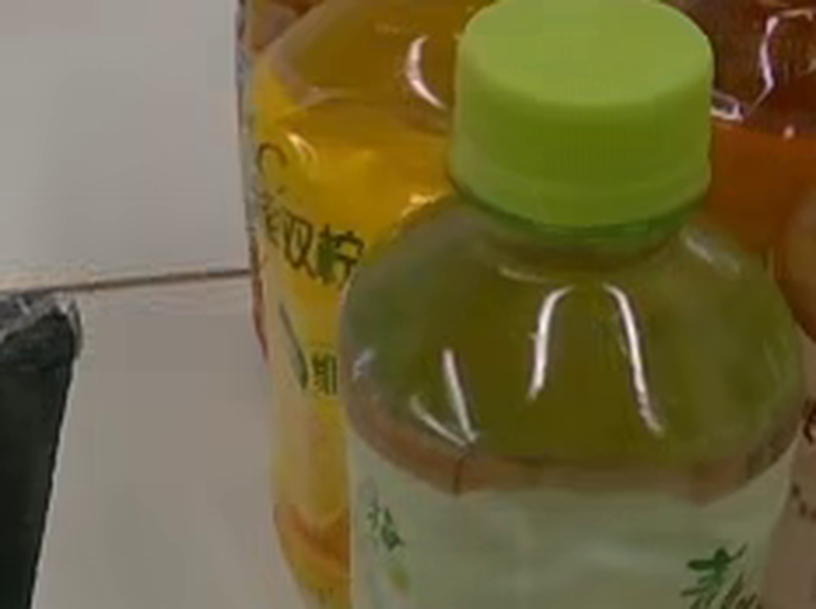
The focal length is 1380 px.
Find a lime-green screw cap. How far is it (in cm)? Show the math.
Pixel: (583, 82)
Edges: (457, 99), (708, 119)
Apparent span = √((708 − 457)² + (119 − 99)²) = 252 px
True span ≈ 2.8 cm
Depth = focal length × true span ÷ apparent span = 1380 × 2.8 ÷ 252 = 15.3 cm
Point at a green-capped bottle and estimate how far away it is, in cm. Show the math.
Pixel: (576, 393)
Edges: (352, 483), (786, 469)
Apparent span = √((786 − 352)² + (483 − 469)²) = 434 px
True span ≈ 5.4 cm
Depth = focal length × true span ÷ apparent span = 1380 × 5.4 ÷ 434 = 17.2 cm
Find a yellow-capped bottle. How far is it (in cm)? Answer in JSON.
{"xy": [348, 96], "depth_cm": 21.2}
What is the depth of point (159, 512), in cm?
30.2
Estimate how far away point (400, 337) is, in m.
0.165
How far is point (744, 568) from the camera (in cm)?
17.9
